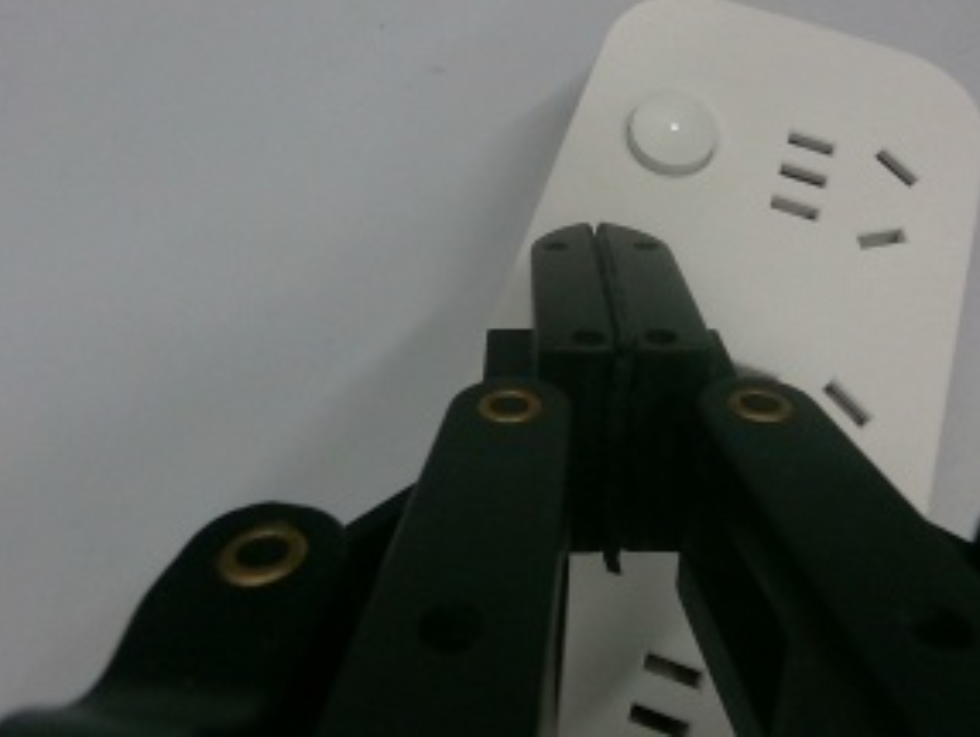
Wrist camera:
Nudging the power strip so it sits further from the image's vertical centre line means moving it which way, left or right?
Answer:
right
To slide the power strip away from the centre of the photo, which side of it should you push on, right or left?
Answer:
left
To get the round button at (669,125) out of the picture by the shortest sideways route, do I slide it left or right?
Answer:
right
